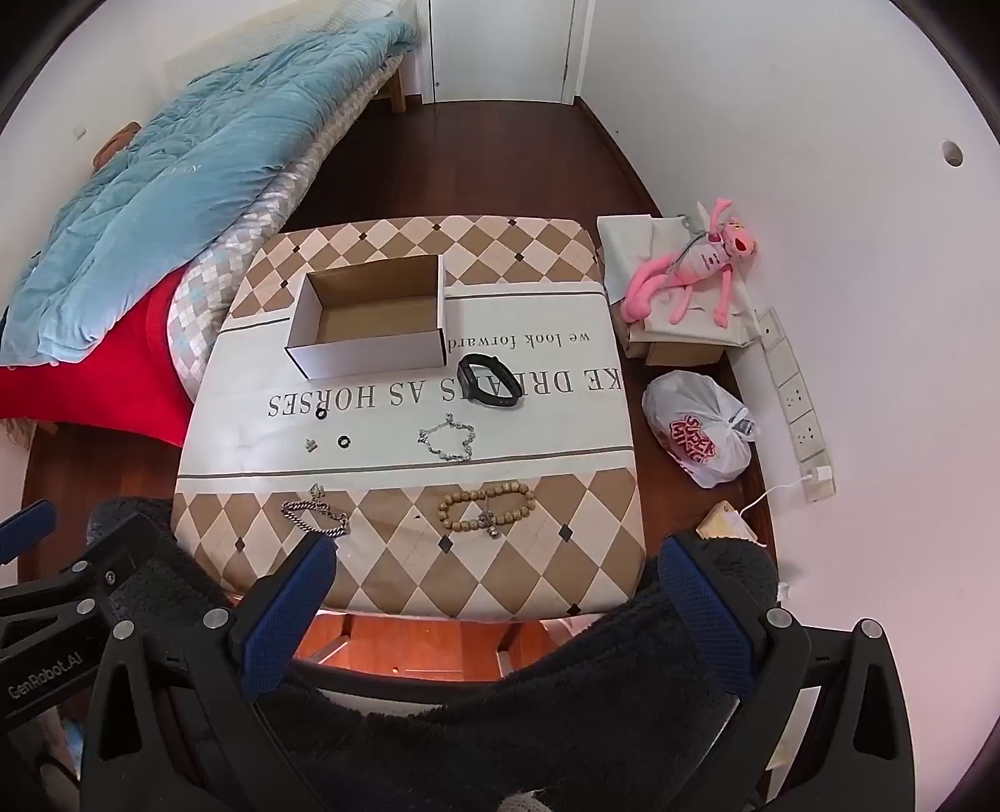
Q1. Taking depth into account, what's the distance between the diamond-patterned cloth at column 574, row 556 and the black watch at column 467, row 379?
A1. Approximately 21.8 centimetres.

Q2. Does a 3.4 centimetres opening suffice to grasp the black watch at column 467, row 379 across its width?
A2. no

Q3. How far is the pink plush toy at column 730, row 243 located from the cardboard box at column 373, row 316?
A3. ~80.2 centimetres

